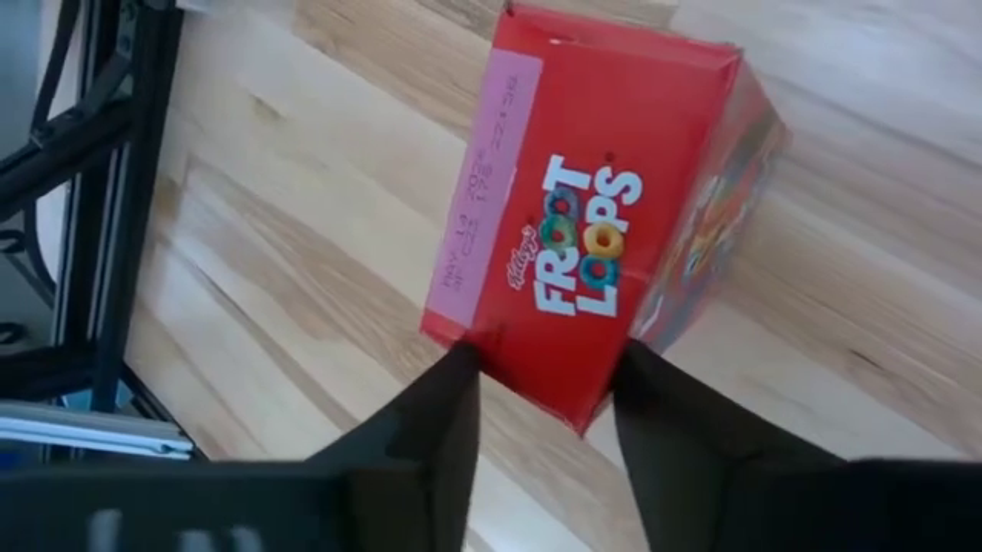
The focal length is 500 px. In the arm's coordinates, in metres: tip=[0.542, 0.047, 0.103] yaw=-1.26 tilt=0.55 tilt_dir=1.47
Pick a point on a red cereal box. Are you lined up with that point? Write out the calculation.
Red cereal box: pixel (629, 132)
Going straight down, the gripper lands at: (543, 364)
Offset right in the picture ≈ 0.021 m
Offset up in the picture ≈ 0.047 m
Picture right, in the arm's axes = (cos(yaw), sin(yaw)) = (cos(-1.26), sin(-1.26)) = (0.306, -0.952)
Picture up, in the arm's axes = (-sin(yaw), cos(yaw)) = (0.952, 0.306)
Move = offset right × picture right + offset up × picture up = 0.021 × (0.306, -0.952) + 0.047 × (0.952, 0.306) = (0.051, -0.006) m
Goal = tip + move = (0.542, 0.047) + (0.051, -0.006) = (0.593, 0.041) m
Length of the move = √(0.051² + (-0.006)²) = 0.051 m
Lined up (within 0.02 m)? 0.051 ≥ 0.02, so no
